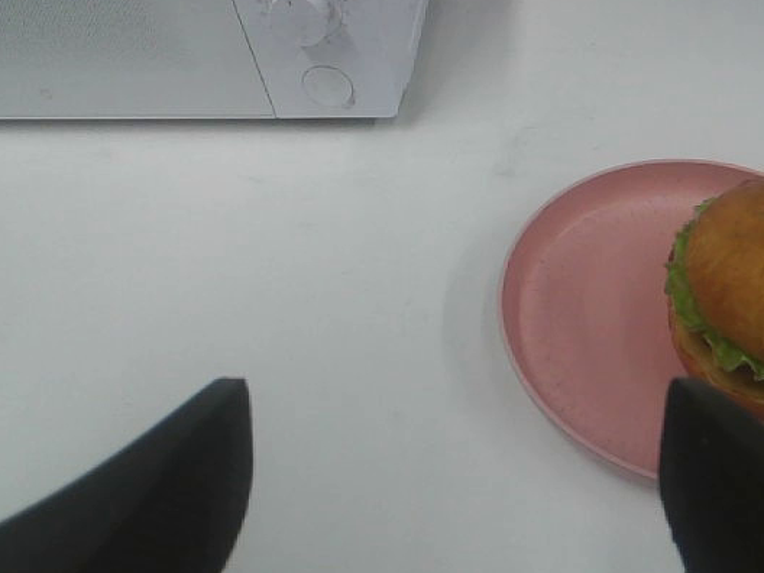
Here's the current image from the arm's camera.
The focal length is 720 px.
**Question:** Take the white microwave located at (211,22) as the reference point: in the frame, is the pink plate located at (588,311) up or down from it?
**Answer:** down

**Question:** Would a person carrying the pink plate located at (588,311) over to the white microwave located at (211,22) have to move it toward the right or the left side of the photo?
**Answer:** left

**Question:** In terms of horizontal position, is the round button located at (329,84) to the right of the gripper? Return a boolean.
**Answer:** false

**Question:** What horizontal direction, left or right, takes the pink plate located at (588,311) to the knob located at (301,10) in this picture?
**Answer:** left

